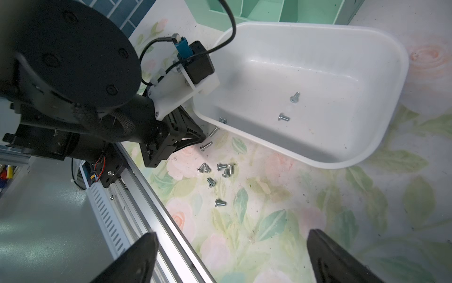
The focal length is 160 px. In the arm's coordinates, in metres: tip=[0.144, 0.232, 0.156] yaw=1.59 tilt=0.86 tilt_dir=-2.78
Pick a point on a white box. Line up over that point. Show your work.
White box: pixel (342, 81)
Where the gripper would land: (266, 219)
Error right in the picture ≈ 0.126 m
Error up in the picture ≈ 0.183 m
Picture right, in the arm's axes = (cos(yaw), sin(yaw)) = (cos(1.59), sin(1.59)) = (-0.019, 1.000)
Picture up, in the arm's axes = (-sin(yaw), cos(yaw)) = (-1.000, -0.019)
Move = error right * picture right + error up * picture up = 0.126 * (-0.019, 1.000) + 0.183 * (-1.000, -0.019) = (-0.185, 0.123) m
New position = tip + move = (0.144, 0.232) + (-0.185, 0.123) = (-0.041, 0.355) m
Length of the move = sqrt((-0.185)^2 + 0.123^2) = 0.222 m
Lined up already (within 0.02 m)? 0.222 >= 0.02, so no
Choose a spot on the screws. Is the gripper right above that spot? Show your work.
Screws: pixel (225, 171)
Where the gripper would land: (266, 219)
Error right in the picture ≈ -0.063 m
Error up in the picture ≈ 0.066 m
Picture right, in the arm's axes = (cos(yaw), sin(yaw)) = (cos(1.59), sin(1.59)) = (-0.019, 1.000)
Picture up, in the arm's axes = (-sin(yaw), cos(yaw)) = (-1.000, -0.019)
Move = error right * picture right + error up * picture up = -0.063 * (-0.019, 1.000) + 0.066 * (-1.000, -0.019) = (-0.065, -0.064) m
New position = tip + move = (0.144, 0.232) + (-0.065, -0.064) = (0.079, 0.168) m
Length of the move = sqrt((-0.065)^2 + (-0.064)^2) = 0.091 m
Lined up (within 0.02 m)? 0.091 >= 0.02, so no
